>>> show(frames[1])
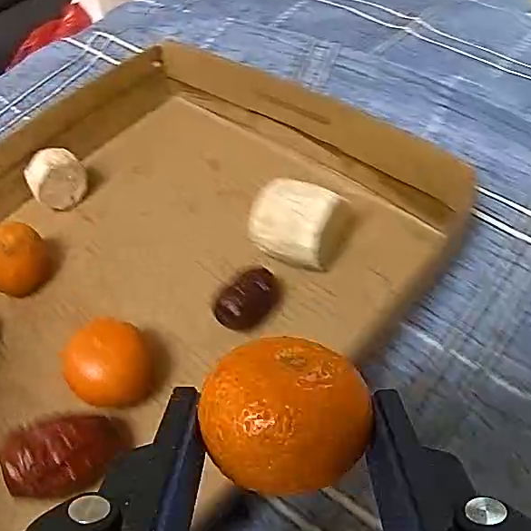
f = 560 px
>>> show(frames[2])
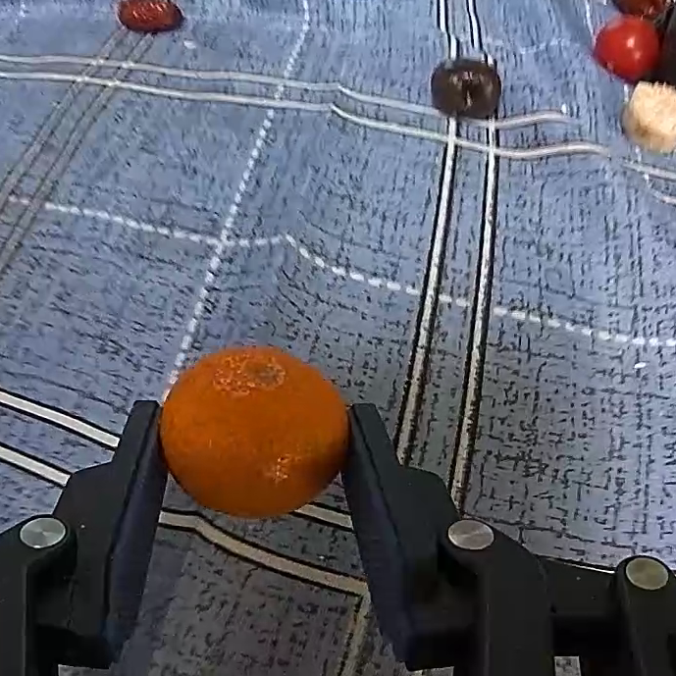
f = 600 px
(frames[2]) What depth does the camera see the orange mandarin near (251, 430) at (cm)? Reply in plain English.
10.2cm or so.
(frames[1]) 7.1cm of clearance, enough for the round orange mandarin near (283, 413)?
Yes.
